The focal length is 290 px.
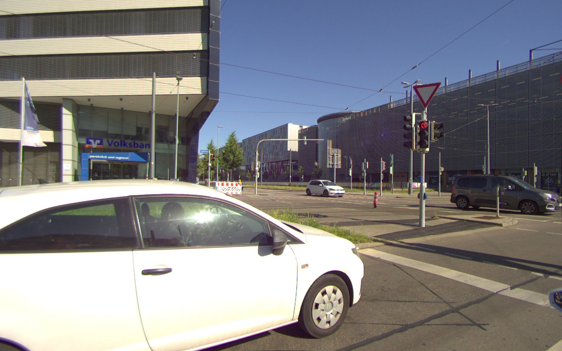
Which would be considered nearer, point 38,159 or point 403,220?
point 403,220

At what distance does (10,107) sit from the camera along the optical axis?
27.3 meters

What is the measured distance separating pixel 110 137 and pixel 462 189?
104 feet

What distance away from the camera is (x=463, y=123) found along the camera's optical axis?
62.6m

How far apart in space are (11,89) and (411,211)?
34.6 m

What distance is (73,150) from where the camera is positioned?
92.4 feet

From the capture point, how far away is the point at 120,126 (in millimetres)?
30683

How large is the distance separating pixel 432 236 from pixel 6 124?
119ft

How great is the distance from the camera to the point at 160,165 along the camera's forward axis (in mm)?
36851

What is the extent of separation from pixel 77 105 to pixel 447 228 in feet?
111

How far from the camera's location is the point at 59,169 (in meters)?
28.9

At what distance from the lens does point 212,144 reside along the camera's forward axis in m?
45.0

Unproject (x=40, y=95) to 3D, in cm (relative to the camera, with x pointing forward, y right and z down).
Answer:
(2651, -2231, -727)

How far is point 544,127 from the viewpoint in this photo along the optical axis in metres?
50.4

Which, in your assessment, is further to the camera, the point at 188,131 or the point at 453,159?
the point at 453,159

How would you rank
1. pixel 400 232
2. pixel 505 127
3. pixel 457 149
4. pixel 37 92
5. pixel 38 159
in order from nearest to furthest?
pixel 400 232
pixel 37 92
pixel 38 159
pixel 505 127
pixel 457 149

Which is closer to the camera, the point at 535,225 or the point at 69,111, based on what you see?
the point at 535,225

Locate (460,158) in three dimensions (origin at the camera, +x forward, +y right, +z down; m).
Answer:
(63.03, 38.74, -4.03)

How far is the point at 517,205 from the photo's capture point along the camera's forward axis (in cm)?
1349

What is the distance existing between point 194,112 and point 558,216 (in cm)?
3059

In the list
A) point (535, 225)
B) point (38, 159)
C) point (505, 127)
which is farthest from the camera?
point (505, 127)

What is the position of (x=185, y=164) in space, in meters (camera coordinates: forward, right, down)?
(33.61, -11.41, -1.48)

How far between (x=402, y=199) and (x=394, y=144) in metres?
63.4
